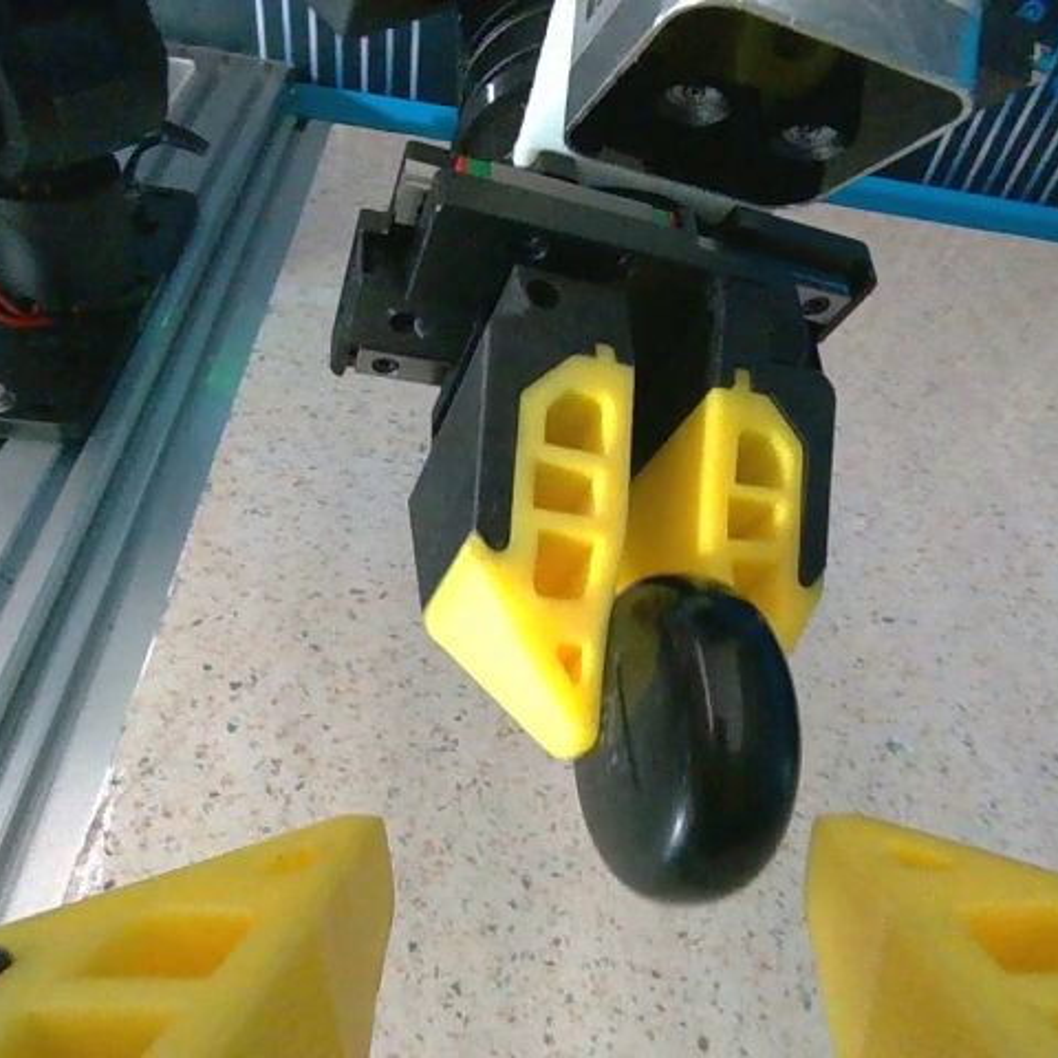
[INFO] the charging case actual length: 45 millimeters
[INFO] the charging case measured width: 29 millimeters
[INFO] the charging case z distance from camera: 118 millimeters
